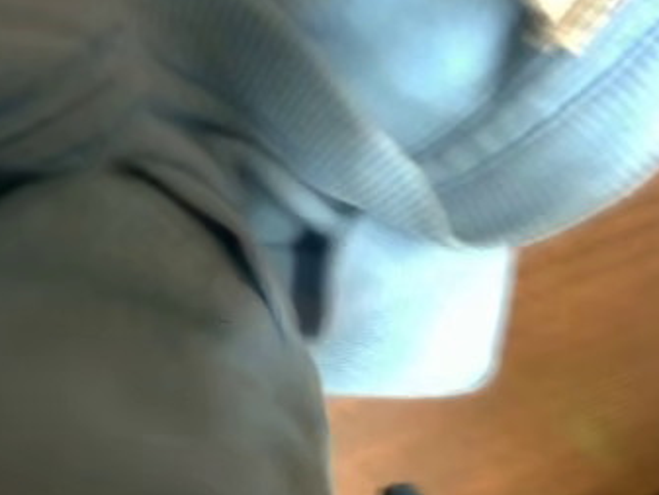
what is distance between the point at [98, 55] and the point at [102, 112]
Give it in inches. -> 0.4 in.
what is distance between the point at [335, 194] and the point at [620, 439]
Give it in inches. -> 6.6 in.
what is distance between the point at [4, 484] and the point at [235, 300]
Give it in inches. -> 1.8 in.
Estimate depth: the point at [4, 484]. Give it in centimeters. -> 7.4 cm.
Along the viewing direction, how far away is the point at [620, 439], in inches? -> 9.2 in.
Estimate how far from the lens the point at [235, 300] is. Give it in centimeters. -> 11.0 cm.
